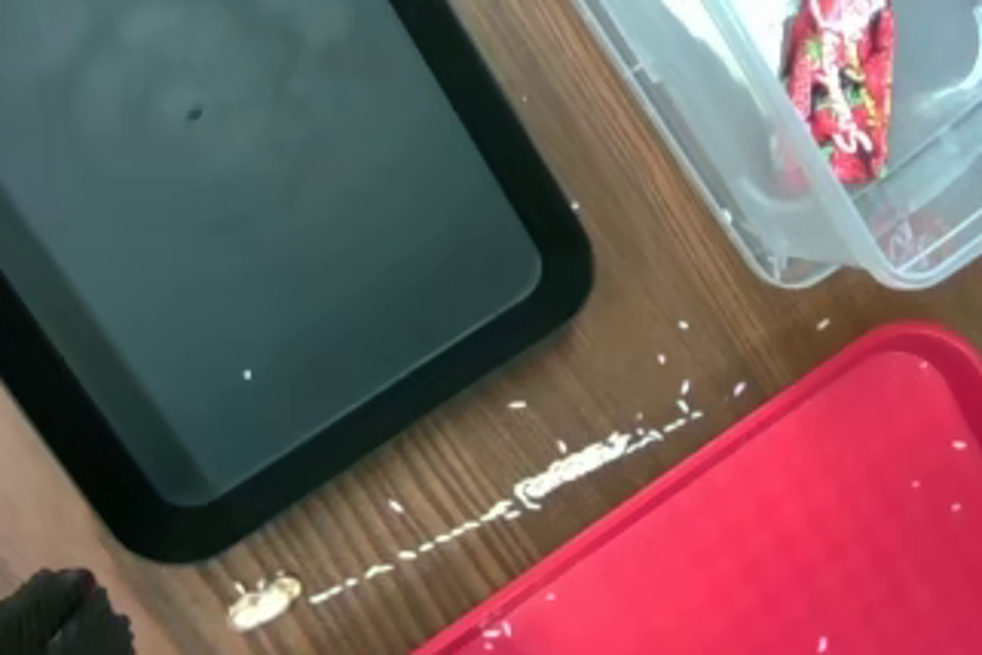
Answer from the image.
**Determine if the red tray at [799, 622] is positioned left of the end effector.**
no

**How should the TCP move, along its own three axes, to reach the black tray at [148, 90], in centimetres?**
16.1 centimetres to the left, 2.5 centimetres down, 27.5 centimetres forward

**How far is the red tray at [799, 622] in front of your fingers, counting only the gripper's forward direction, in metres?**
~0.249 metres

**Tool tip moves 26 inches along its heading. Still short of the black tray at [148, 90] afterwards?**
no

